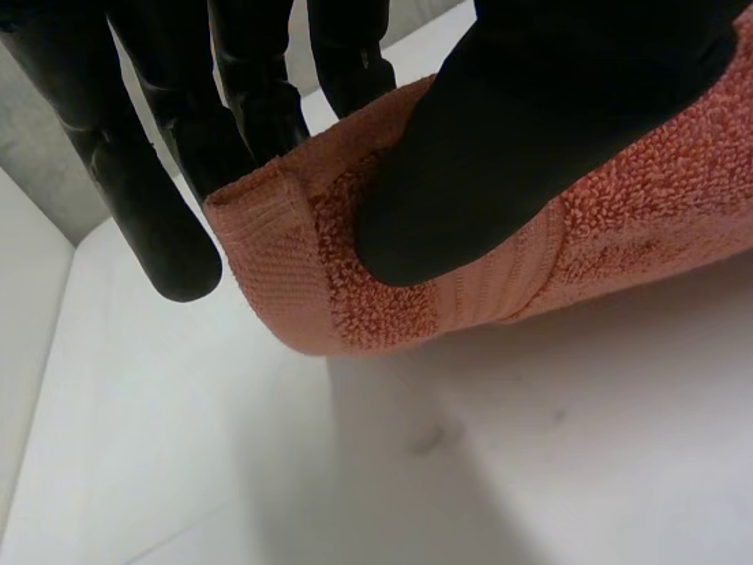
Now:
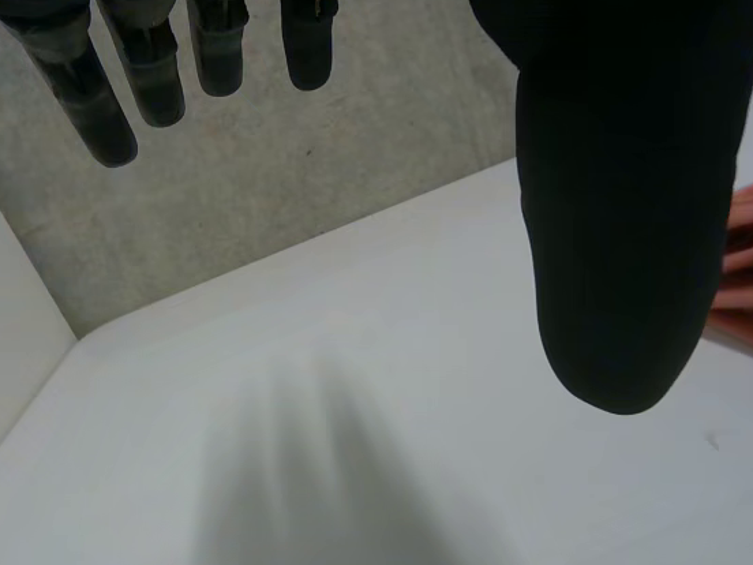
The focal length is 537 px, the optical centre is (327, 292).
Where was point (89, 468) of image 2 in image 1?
[150, 339]
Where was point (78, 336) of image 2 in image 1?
[74, 243]
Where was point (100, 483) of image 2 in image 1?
[167, 347]
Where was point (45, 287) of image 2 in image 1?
[30, 201]
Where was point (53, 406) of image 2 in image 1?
[85, 303]
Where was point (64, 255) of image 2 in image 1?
[41, 168]
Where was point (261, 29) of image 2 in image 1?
out of view
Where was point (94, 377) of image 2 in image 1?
[113, 273]
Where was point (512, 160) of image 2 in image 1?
[453, 8]
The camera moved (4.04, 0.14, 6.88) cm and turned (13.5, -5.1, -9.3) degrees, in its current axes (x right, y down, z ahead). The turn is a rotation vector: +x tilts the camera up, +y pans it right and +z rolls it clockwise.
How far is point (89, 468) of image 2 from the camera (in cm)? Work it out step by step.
Same point in image 1: (150, 339)
Lens distortion: small
Without the rotation = (150, 339) rotated by (-13.5, 5.1, 9.3) degrees = (180, 442)
Shift in x = 180 - 89 = 91 px
Pixels from centre = 180 - 327 = -147 px
Depth = (focal length × move right - pixels from centre × move ahead) / shift = (537 × 4.04 - (-147) × 6.88) / 91 = (2169.48 - (-1011.36)) / 91 = 3180.84 / 91 = 35.0 cm
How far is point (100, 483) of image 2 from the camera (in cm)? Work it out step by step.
Same point in image 1: (167, 347)
Lens distortion: small
Without the rotation = (167, 347) rotated by (-13.5, 5.1, 9.3) degrees = (194, 453)
Shift in x = 194 - 100 = 94 px
Pixels from centre = 194 - 327 = -133 px
Depth = (focal length × move right - pixels from centre × move ahead) / shift = (537 × 4.04 - (-133) × 6.88) / 94 = (2169.48 - (-915.04)) / 94 = 3084.52 / 94 = 32.8 cm
